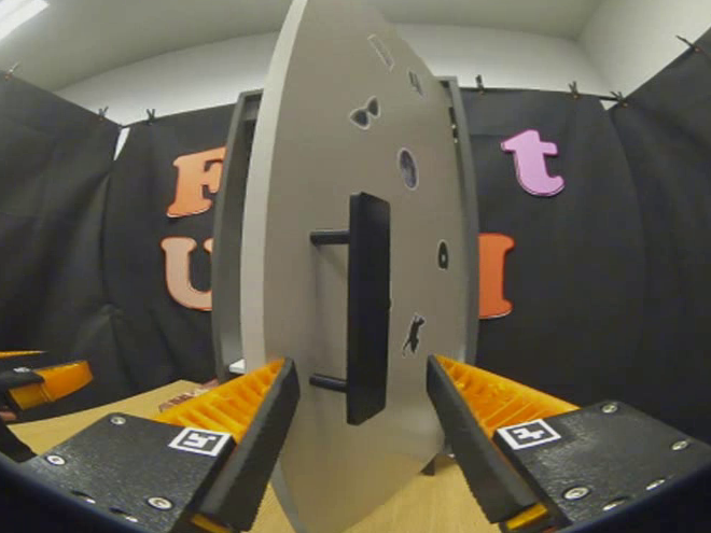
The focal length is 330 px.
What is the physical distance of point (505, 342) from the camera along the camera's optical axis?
90.3 centimetres

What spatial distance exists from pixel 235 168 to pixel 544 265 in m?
0.899

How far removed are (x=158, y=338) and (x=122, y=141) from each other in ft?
3.382

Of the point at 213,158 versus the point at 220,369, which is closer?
the point at 220,369

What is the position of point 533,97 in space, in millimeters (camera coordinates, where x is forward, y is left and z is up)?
(917, -683, 708)

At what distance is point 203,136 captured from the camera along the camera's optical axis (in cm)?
107.2

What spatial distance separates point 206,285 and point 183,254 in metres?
0.166

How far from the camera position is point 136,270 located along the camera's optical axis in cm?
109.2

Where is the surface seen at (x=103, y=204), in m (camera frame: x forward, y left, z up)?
(1.085, 1.125, 0.293)

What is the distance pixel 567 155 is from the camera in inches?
34.39

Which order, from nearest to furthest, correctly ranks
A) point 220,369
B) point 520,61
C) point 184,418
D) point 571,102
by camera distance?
point 184,418, point 220,369, point 571,102, point 520,61

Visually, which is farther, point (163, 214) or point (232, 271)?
point (163, 214)

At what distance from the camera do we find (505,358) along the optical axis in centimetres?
89.8

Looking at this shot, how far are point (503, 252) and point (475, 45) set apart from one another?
141.9 cm

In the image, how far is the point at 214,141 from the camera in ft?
3.484

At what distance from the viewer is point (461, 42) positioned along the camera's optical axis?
51.66 inches

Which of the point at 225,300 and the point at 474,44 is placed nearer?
the point at 225,300

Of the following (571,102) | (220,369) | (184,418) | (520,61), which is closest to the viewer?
(184,418)

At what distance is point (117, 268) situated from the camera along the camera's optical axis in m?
1.084

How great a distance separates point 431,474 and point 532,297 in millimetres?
656

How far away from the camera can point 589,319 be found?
2.701 feet

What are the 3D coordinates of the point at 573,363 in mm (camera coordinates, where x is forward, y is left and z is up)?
(827, -711, -374)

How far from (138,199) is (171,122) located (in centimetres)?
41.1
